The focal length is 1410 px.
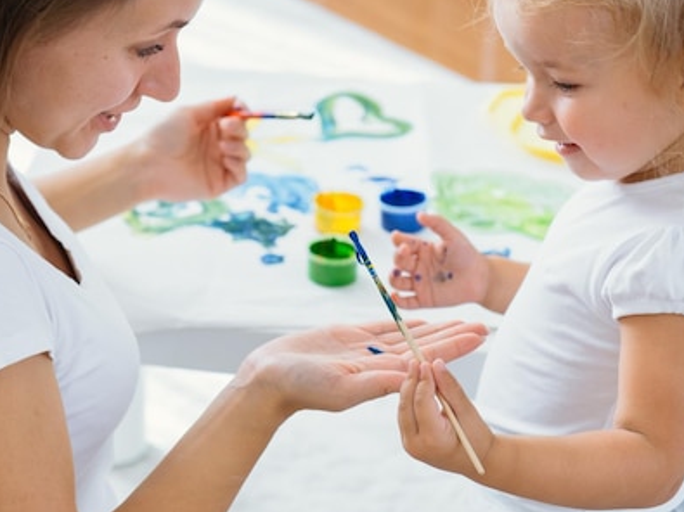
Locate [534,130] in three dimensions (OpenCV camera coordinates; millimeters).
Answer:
(260, -170, 1917)

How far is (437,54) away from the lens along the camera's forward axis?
3614 mm

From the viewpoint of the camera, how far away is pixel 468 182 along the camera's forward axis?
1.81 meters

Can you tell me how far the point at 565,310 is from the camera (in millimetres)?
1277

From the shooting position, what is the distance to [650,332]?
1.17 metres

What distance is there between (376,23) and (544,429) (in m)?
2.57

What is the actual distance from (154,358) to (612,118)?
0.58 m

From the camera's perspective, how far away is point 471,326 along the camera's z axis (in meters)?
1.23

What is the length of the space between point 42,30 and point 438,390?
1.35 ft

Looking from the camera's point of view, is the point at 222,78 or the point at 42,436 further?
the point at 222,78

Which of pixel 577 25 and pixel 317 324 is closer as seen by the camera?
pixel 577 25

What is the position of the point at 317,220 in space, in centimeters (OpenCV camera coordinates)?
(-3, -4, 171)

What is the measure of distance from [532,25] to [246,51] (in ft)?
7.71

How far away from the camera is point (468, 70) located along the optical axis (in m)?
3.56

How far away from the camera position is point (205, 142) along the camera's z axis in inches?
65.6

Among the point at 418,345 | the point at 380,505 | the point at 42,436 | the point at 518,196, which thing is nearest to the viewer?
the point at 42,436

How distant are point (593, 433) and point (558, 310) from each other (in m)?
0.15

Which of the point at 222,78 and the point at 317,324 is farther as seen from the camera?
the point at 222,78

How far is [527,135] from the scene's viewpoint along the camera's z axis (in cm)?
192

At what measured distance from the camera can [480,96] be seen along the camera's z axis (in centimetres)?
202

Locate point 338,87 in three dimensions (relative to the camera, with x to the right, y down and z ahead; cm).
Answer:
(0, -24, 200)

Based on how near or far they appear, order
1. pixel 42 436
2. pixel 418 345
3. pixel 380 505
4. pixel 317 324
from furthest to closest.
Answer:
pixel 380 505 → pixel 317 324 → pixel 418 345 → pixel 42 436

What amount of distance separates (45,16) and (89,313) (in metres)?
0.25
